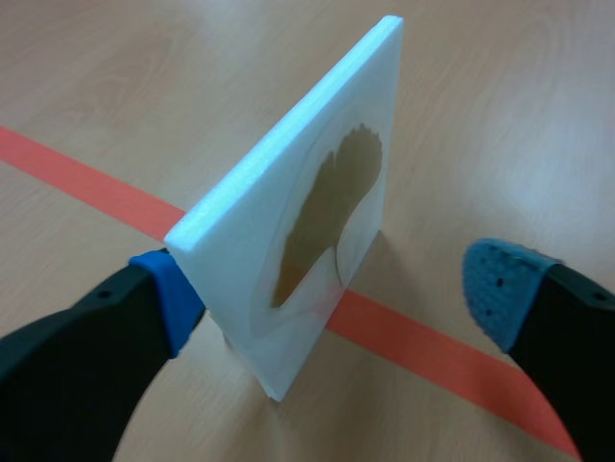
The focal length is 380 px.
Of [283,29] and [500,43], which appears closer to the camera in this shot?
[500,43]

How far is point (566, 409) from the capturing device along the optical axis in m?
0.083

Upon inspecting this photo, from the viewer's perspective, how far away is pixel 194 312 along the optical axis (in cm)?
10.6

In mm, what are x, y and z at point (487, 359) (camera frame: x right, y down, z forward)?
(67, 45, 142)

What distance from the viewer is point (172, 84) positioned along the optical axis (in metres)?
0.243

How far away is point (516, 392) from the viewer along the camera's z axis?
0.135 m

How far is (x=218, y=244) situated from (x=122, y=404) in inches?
1.90

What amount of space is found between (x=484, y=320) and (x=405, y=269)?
0.190 ft

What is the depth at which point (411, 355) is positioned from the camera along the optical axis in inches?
5.70

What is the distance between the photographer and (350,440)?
0.432 feet

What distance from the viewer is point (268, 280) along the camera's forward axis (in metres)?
0.088

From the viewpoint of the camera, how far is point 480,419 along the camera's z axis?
13.2 centimetres

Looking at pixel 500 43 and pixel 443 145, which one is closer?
pixel 443 145

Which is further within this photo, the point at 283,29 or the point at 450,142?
the point at 283,29

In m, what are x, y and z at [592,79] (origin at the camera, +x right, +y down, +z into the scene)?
(0.165, -0.093, 0.219)

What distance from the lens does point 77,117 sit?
232 mm

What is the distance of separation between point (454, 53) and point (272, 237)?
0.727 feet

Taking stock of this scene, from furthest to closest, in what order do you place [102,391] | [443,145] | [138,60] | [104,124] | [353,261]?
[138,60]
[104,124]
[443,145]
[353,261]
[102,391]

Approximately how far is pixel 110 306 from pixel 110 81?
0.749ft

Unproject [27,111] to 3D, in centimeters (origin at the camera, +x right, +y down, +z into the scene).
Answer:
(-18.1, -8.2, 23.9)

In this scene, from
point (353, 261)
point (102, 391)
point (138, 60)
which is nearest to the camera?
point (102, 391)

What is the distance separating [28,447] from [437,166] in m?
0.186

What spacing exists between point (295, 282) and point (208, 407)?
71mm
